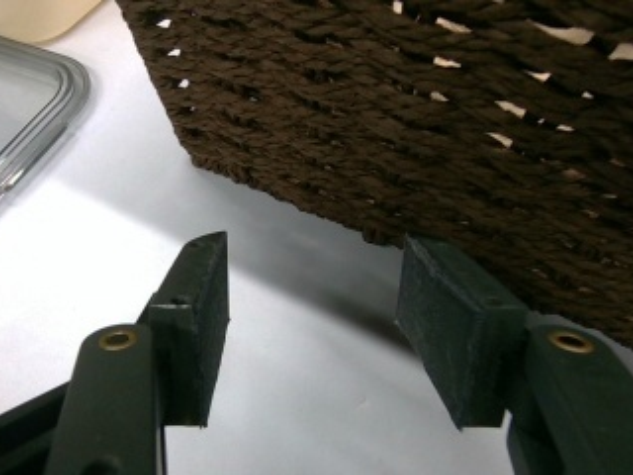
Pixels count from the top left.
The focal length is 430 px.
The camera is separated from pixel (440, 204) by 12.6 centimetres.
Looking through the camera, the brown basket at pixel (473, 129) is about 10.2 centimetres away.
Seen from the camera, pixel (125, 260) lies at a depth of 15.1 centimetres.
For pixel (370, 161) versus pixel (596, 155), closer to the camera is pixel (596, 155).
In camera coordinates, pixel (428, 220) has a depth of 13.2 centimetres.
